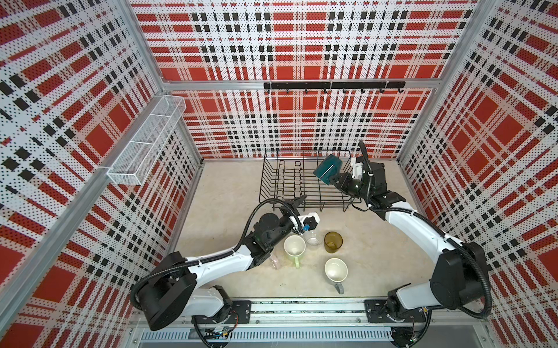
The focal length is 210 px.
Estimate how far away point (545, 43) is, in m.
0.56
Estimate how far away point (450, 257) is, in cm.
42.6
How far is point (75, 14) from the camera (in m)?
0.57
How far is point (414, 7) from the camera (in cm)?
72.6
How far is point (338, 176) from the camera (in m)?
0.80
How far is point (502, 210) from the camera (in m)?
0.68
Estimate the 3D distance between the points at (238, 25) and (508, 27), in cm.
86.4
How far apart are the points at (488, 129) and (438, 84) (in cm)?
30.8
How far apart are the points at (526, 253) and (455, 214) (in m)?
0.27
